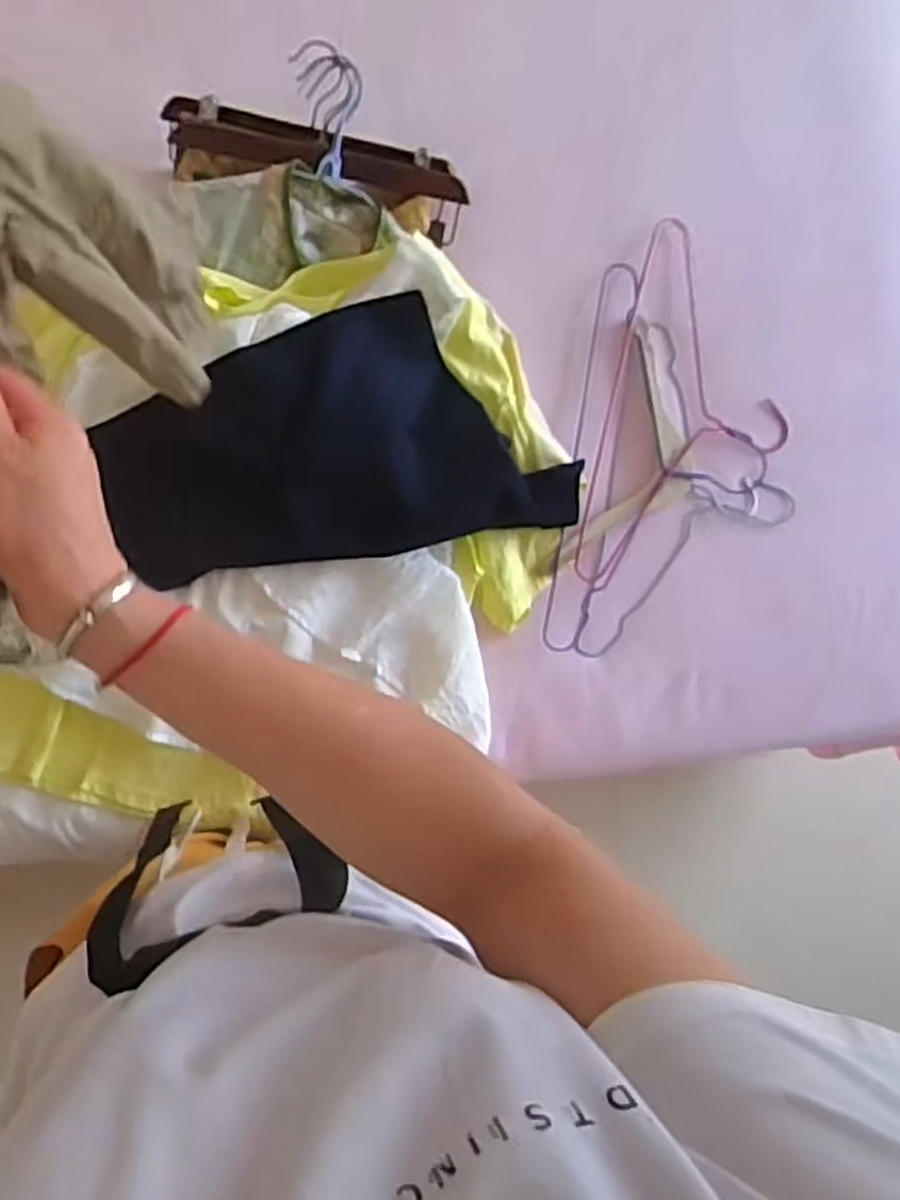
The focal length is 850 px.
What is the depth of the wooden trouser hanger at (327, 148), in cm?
89.0
